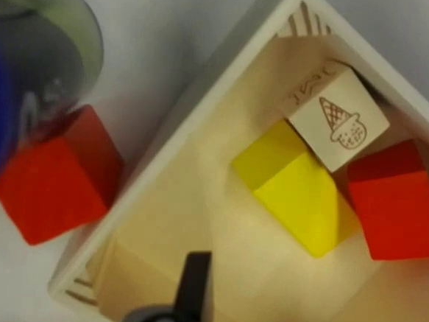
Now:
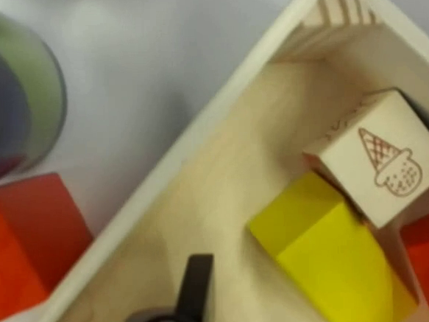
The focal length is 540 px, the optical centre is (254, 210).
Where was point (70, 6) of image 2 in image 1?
out of view
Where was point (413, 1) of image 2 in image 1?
out of view
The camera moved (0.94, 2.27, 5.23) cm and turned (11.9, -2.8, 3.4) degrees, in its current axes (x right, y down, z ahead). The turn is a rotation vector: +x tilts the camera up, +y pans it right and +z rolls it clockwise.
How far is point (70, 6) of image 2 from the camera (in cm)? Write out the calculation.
Same point in image 1: out of view, so can't triangulate
Depth ≈ 16.6 cm
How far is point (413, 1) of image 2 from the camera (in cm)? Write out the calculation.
Same point in image 1: out of view, so can't triangulate
Depth ≈ 17.8 cm
